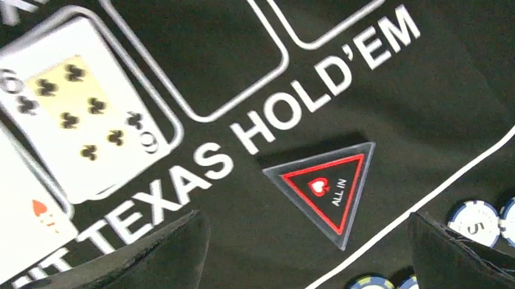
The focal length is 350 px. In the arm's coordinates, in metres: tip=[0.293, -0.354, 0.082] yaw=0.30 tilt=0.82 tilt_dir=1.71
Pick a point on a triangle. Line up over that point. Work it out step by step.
Triangle: pixel (321, 180)
Going straight down, the gripper lands at: (288, 198)
Gap right in the image ~ 0.021 m
Gap up in the image ~ 0.011 m
Image right, in the arm's axes = (cos(yaw), sin(yaw)) = (cos(0.30), sin(0.30)) = (0.955, 0.296)
Image up, in the arm's axes = (-sin(yaw), cos(yaw)) = (-0.296, 0.955)
Move = gap right * image right + gap up * image up = 0.021 * (0.955, 0.296) + 0.011 * (-0.296, 0.955) = (0.017, 0.017) m
Target = tip + move = (0.293, -0.354) + (0.017, 0.017) = (0.310, -0.337) m
Length of the move = sqrt(0.017**2 + 0.017**2) = 0.024 m
Already lined up (within 0.02 m)? 0.024 >= 0.02, so no
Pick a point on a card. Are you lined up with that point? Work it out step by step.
Card: pixel (55, 78)
Going straight down, the gripper lands at: (288, 198)
Gap right in the image ~ -0.131 m
Gap up in the image ~ 0.072 m
Image right, in the arm's axes = (cos(yaw), sin(yaw)) = (cos(0.30), sin(0.30)) = (0.955, 0.296)
Image up, in the arm's axes = (-sin(yaw), cos(yaw)) = (-0.296, 0.955)
Move = gap right * image right + gap up * image up = -0.131 * (0.955, 0.296) + 0.072 * (-0.296, 0.955) = (-0.146, 0.030) m
Target = tip + move = (0.293, -0.354) + (-0.146, 0.030) = (0.147, -0.324) m
Length of the move = sqrt((-0.146)**2 + 0.030**2) = 0.149 m
Lined up (within 0.02 m)? 0.149 >= 0.02, so no
